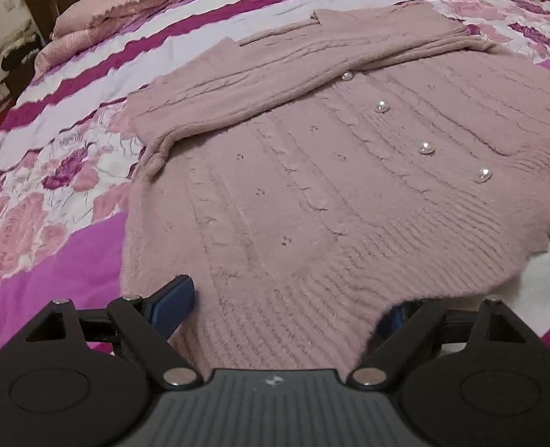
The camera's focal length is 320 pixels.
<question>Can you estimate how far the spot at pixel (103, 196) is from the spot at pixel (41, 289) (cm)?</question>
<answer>Roughly 10.7 cm in a straight line.</answer>
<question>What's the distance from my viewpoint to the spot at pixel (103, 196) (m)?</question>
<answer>Roughly 0.270 m.</answer>
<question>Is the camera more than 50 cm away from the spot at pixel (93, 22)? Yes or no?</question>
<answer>yes</answer>
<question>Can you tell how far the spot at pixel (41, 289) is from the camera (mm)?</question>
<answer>I'd estimate 225 mm.</answer>
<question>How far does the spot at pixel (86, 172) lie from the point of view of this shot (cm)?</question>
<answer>About 29.8 cm.</answer>
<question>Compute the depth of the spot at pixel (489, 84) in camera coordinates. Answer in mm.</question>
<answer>The depth is 250 mm.</answer>
